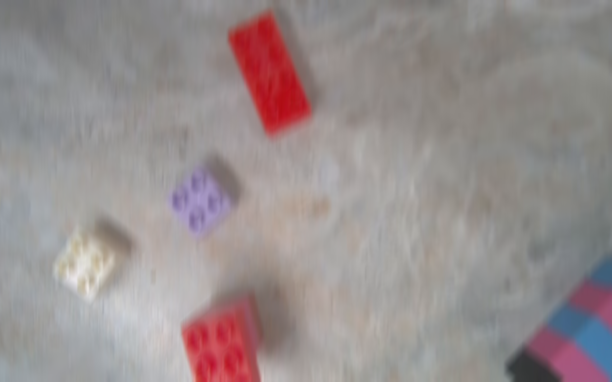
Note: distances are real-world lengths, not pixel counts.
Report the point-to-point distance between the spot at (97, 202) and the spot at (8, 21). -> 5.2in
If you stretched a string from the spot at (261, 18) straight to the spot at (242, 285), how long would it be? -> 6.4in
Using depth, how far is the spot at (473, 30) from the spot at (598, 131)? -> 4.1in
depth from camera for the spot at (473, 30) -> 10.5in
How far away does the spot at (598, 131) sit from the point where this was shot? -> 10.2in
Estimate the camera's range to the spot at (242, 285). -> 10.6in
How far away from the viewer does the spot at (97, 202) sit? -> 10.9in
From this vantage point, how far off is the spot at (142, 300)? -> 10.7in
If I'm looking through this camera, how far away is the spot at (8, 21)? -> 11.2in
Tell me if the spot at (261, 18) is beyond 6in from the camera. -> yes
